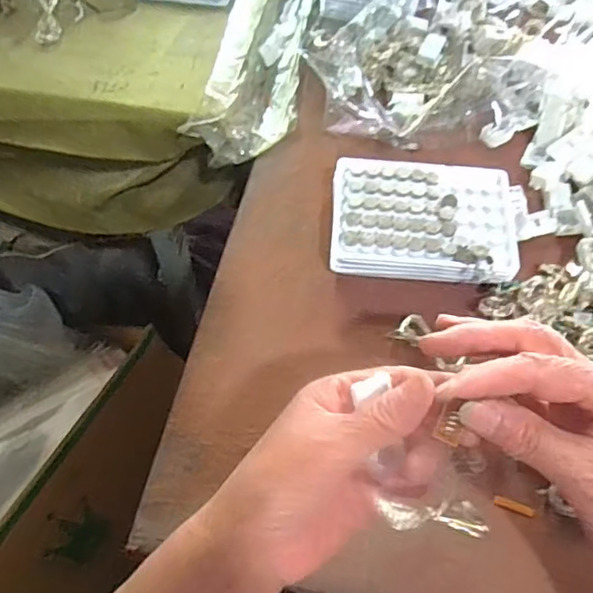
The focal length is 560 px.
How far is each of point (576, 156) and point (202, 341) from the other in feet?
1.06

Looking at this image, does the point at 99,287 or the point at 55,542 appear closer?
the point at 55,542

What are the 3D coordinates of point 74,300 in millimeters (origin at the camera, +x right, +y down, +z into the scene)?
(-344, 6, 862)

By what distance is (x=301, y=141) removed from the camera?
504mm

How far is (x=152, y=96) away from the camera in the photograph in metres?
0.47

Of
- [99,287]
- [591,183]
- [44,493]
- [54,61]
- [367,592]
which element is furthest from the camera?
[99,287]

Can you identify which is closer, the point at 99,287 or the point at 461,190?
the point at 461,190

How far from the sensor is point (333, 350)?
393 millimetres

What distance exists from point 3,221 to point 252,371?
101.1 cm

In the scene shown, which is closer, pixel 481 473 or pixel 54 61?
pixel 481 473

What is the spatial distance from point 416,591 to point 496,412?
138 mm

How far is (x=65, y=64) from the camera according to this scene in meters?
0.50

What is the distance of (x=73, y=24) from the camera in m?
0.53

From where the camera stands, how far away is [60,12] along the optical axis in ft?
1.74

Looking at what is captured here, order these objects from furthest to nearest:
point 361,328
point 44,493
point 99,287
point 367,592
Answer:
point 99,287 > point 44,493 > point 361,328 > point 367,592

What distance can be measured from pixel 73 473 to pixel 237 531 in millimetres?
405

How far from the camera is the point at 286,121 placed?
0.51 meters

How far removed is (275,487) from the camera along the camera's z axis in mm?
239

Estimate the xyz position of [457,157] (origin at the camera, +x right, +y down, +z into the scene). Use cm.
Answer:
(14.0, -12.1, 49.9)

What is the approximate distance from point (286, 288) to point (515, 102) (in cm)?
28.4

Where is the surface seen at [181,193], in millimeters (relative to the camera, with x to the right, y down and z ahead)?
(-117, -104, 568)

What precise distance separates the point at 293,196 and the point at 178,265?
0.26 meters

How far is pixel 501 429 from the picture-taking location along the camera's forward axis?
23.5 cm
